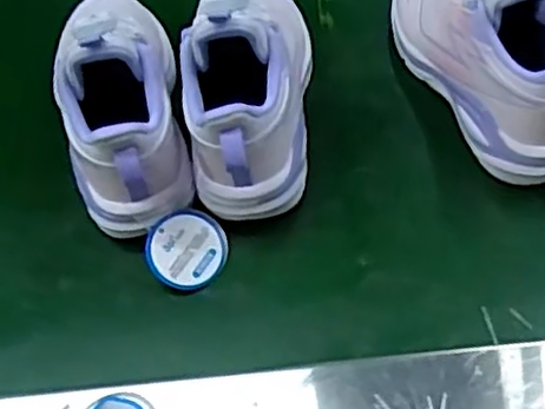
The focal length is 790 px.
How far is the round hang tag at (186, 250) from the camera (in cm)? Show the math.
Opposite edges: (144, 250), (229, 250)
True size ~ 5.4 cm
Apparent size = 229 - 144 = 85 px
Distance = focal length * true size / apparent size = 790 * 5.4 / 85 = 50.2 cm
